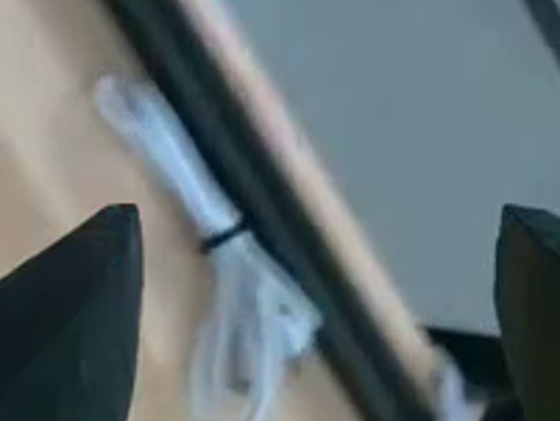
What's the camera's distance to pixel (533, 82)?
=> Looks like 160.5 cm.
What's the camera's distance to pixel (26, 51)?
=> Looks like 29.4 cm.
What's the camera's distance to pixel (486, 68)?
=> Looks like 154.7 cm.
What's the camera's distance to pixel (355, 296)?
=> Looks like 33.9 cm.
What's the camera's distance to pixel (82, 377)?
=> Looks like 8.1 cm.
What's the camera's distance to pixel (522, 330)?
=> Looks like 10.1 cm.
